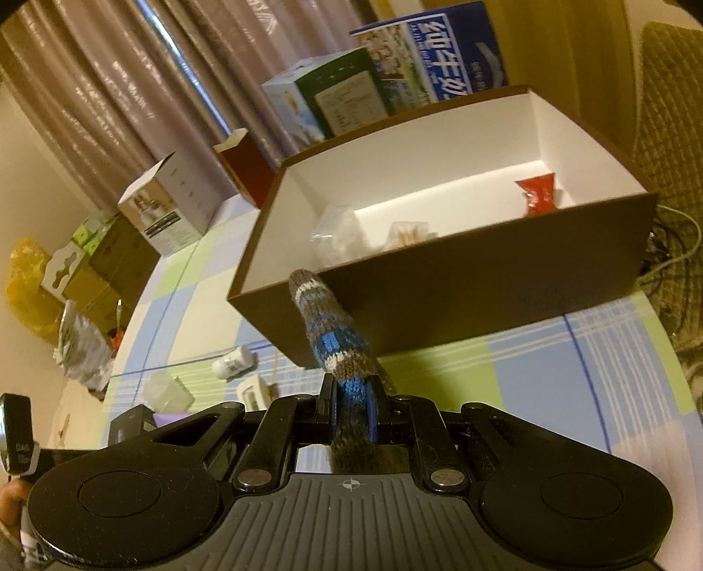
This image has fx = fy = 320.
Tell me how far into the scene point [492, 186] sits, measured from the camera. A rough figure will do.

38 cm

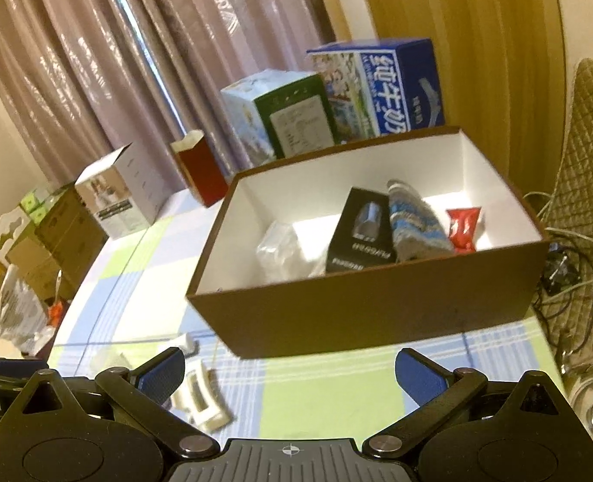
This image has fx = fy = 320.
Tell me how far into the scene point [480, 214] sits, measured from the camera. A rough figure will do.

40 cm

